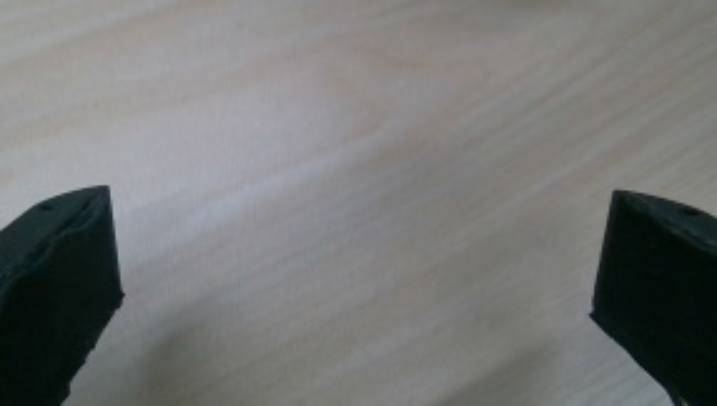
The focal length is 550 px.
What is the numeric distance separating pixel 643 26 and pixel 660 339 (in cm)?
9.9

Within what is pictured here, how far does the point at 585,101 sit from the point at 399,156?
0.161 ft

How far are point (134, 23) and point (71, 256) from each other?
87 mm

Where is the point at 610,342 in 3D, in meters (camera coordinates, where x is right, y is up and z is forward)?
(0.050, -0.028, 0.114)

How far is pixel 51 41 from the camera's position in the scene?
134 millimetres

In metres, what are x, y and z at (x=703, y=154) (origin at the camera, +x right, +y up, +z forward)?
(0.080, 0.012, 0.134)

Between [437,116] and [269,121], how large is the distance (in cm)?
4.0

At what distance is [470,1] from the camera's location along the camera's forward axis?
14.9 centimetres

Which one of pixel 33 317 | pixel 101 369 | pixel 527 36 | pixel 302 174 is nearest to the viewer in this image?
pixel 33 317

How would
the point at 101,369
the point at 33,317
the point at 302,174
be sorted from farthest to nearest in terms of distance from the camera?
the point at 302,174
the point at 101,369
the point at 33,317

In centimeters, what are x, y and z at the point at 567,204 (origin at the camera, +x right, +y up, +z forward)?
(4.6, 0.0, 12.6)

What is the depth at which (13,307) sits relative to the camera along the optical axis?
62 mm

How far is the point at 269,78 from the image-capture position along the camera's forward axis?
0.440 feet

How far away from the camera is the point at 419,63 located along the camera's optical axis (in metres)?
0.139

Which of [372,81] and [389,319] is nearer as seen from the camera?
[389,319]

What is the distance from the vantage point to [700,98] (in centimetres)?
14.1

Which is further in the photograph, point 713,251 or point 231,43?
point 231,43

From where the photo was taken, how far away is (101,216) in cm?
8.3

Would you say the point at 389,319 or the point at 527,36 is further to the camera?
the point at 527,36

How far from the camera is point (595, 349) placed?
4.45 inches

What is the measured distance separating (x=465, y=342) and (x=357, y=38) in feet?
0.261

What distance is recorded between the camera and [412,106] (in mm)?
134

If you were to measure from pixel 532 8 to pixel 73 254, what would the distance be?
0.130 metres
